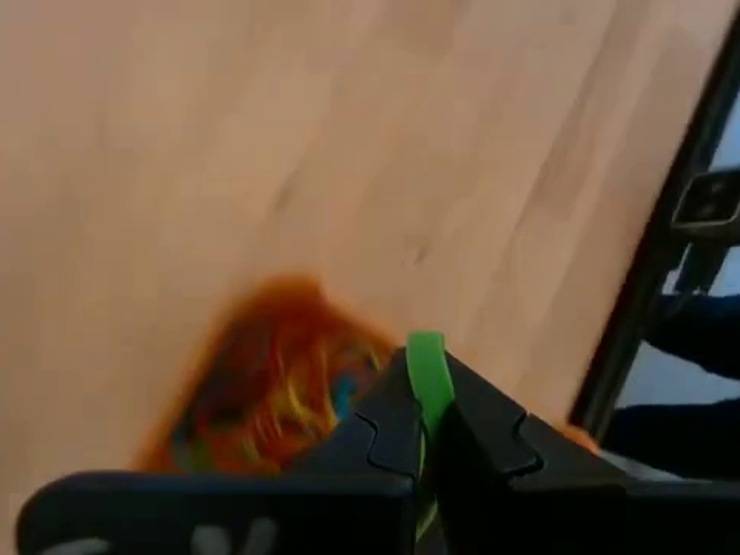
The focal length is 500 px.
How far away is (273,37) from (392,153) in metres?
0.10

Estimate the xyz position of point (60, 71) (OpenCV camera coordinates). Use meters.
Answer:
(-0.159, -0.106, 0.251)

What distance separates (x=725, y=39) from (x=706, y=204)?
0.15 meters

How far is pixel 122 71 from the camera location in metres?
0.26

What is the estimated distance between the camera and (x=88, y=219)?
25.3 cm

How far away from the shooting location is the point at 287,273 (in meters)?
0.28

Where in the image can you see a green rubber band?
(424, 370)

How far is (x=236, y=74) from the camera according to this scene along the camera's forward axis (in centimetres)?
27.8

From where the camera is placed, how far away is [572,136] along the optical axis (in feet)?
1.13

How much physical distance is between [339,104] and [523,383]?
0.21 metres

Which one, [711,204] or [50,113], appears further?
[711,204]

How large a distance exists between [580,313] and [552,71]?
165 mm

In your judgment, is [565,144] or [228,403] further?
[565,144]

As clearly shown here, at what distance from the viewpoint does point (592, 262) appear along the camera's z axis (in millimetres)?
346

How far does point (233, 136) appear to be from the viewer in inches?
10.88

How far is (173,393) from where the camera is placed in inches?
10.35

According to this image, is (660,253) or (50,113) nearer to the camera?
(50,113)

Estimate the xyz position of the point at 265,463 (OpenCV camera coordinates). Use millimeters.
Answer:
(-52, 93, 247)
